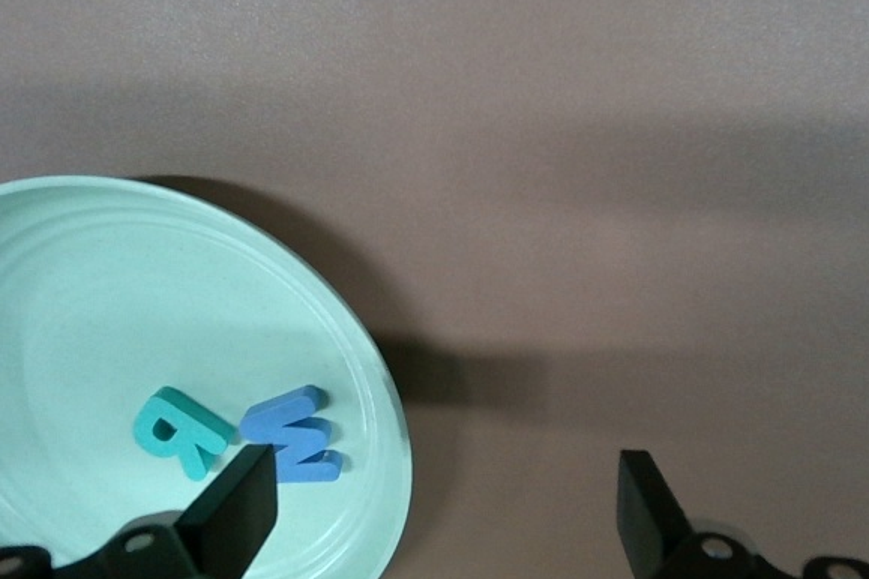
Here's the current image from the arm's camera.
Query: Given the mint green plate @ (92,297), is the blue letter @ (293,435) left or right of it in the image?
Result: Right
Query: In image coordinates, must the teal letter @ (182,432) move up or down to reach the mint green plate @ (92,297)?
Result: Up
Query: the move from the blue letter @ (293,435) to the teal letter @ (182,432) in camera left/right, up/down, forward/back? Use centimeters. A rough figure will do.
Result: 4 centimetres left, 0 centimetres up, 0 centimetres forward
